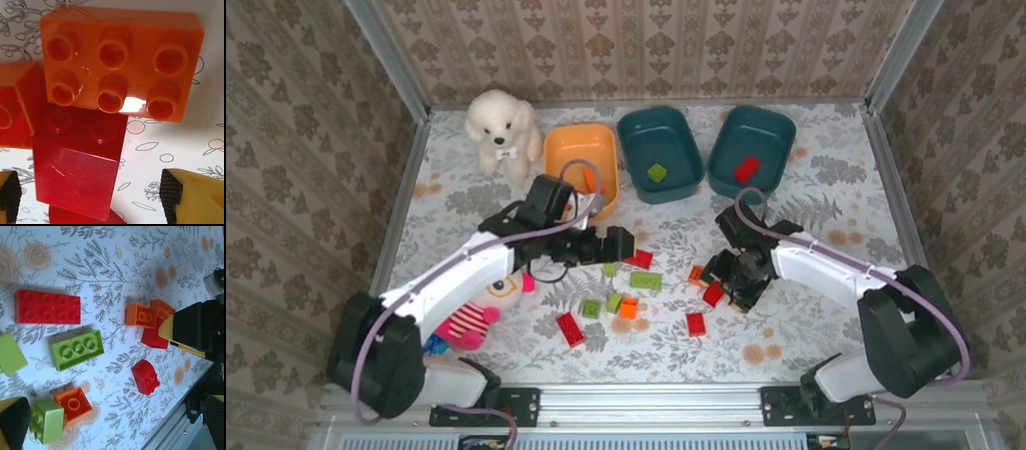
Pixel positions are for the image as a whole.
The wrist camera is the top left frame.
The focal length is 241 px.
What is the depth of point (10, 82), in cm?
8.6
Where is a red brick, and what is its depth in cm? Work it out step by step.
Pixel: (76, 178)
Opposite edges: (33, 152), (117, 169)
Span in the image = sqrt((117 - 33)**2 + (169 - 152)**2) = 86 px
Real span ~ 3.2 cm
Distance = focal length * real span / span in the image = 241 * 3.2 / 86 = 9.0 cm
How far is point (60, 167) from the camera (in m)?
0.09
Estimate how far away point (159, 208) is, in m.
0.14
